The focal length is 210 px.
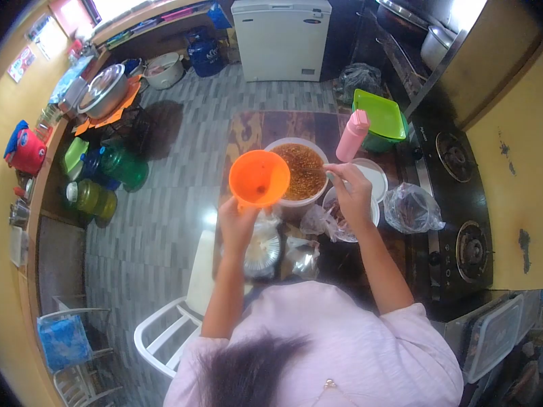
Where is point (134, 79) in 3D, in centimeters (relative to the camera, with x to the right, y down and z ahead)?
(-98.7, -89.7, 106.0)

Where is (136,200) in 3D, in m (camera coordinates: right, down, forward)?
(-1.091, -0.038, 1.435)

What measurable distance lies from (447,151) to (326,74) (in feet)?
4.534

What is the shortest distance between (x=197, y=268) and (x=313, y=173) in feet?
2.400

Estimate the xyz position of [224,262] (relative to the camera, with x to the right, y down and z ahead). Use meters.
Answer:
(-0.078, 0.097, 0.329)

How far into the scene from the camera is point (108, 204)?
4.582 feet

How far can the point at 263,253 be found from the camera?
1.992 feet

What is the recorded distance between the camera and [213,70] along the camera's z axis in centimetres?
172.8

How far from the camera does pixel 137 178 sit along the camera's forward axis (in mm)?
1420

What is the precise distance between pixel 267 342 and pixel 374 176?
64.4cm

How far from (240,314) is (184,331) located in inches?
21.97

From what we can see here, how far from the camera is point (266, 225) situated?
0.617 metres

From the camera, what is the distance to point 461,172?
1.893 feet

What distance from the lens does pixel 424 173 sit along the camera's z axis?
2.021ft

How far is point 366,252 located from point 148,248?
58.11 inches

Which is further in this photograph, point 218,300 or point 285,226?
point 285,226

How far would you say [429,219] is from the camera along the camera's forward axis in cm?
49.8

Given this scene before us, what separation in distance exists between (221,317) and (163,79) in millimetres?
2218

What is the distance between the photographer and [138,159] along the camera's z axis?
1.428 meters
